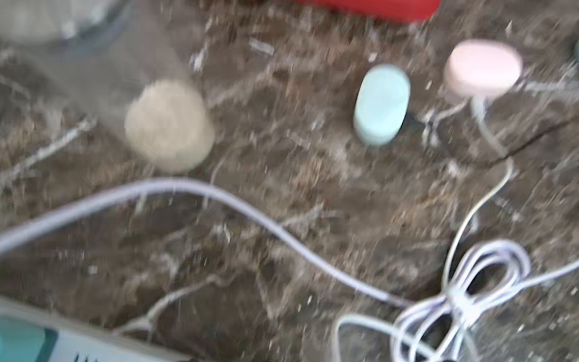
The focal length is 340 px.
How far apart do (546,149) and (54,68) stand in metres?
0.345

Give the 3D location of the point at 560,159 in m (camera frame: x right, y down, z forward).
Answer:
(0.230, -0.017, 0.271)

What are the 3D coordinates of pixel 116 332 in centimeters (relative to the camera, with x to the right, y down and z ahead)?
(-12.4, 10.3, 25.3)

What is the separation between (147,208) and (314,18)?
0.222 meters

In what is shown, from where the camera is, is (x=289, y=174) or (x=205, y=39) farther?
(x=205, y=39)

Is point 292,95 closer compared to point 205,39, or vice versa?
point 292,95

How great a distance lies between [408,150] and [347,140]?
0.053 meters

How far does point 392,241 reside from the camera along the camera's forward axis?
26.0 cm

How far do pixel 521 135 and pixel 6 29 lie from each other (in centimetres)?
34.2

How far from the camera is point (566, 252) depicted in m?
0.248

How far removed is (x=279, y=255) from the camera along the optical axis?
0.859ft

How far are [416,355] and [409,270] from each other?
0.055 meters

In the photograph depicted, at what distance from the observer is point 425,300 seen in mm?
244

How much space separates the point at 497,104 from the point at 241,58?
23.5 centimetres

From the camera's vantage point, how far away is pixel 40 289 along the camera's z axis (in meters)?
0.266

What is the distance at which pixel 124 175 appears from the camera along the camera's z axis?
0.953 ft

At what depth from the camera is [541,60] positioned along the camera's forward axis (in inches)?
11.84

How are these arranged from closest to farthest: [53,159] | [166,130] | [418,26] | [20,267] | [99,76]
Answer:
[99,76] < [166,130] < [20,267] < [53,159] < [418,26]

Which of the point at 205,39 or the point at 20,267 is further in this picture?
the point at 205,39

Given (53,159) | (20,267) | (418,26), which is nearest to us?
(20,267)

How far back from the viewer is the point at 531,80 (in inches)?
11.61

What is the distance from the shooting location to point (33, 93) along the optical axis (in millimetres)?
321

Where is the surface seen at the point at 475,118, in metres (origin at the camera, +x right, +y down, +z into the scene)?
(0.162, -0.051, 0.284)
